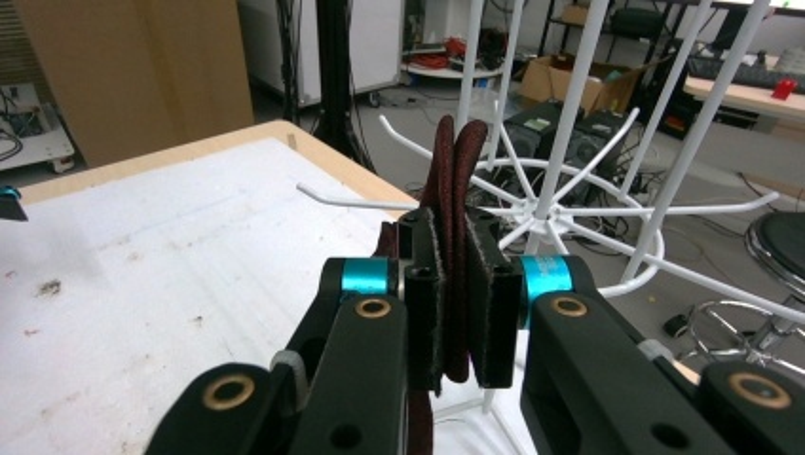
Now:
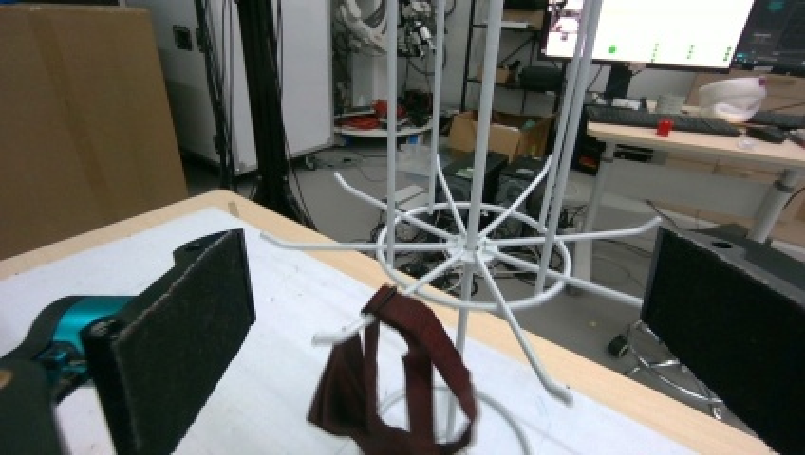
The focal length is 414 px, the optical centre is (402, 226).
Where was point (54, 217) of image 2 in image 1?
[134, 134]
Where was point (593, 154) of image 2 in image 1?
[683, 115]
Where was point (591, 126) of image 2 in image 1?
[690, 81]
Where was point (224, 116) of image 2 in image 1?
[291, 44]
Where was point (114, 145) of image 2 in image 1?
[188, 67]
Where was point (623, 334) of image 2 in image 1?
[685, 315]
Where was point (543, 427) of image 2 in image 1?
hidden
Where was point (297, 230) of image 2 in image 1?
[352, 169]
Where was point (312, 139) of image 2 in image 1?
[378, 75]
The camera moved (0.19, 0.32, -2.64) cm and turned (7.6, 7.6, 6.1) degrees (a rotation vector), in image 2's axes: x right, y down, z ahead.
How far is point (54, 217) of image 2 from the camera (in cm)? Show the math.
Match in image 1: (134, 134)
Lens distortion: small
With the camera's turn undone = (134, 134) rotated by (-7.6, -7.6, -6.1) degrees = (48, 218)
Disparity in x = 48 - 54 = -6 px, too small to triangulate
Depth by eye: about 165.0 cm
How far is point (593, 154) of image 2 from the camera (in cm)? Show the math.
Match in image 1: (683, 115)
Lens distortion: small
With the camera's turn undone = (683, 115) rotated by (-7.6, -7.6, -6.1) degrees = (594, 155)
Disparity in x = 594 - 593 = 1 px, too small to triangulate
Depth by eye: about 262.8 cm
